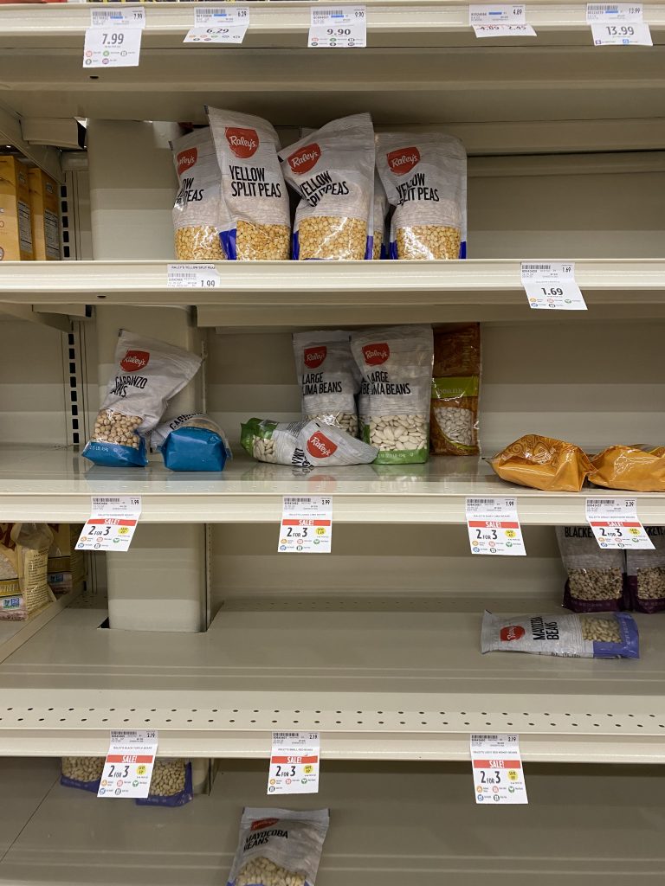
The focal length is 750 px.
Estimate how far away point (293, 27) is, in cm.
96.9
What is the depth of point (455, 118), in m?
1.237
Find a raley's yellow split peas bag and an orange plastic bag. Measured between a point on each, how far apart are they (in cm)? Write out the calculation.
Raley's yellow split peas bag: pixel (250, 187), depth: about 112.1 cm
Orange plastic bag: pixel (543, 465), depth: about 106.8 cm
Difference across the image: about 59.2 cm
Depth difference = 112.1 - 106.8 = 5.3 cm
Total distance = sqrt(difference across the image^2 + depth difference^2) = sqrt(59.2^2 + 5.3^2) = 59.4 cm
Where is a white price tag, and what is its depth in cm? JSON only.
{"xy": [497, 770], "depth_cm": 101.8}
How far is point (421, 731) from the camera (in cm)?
102.4
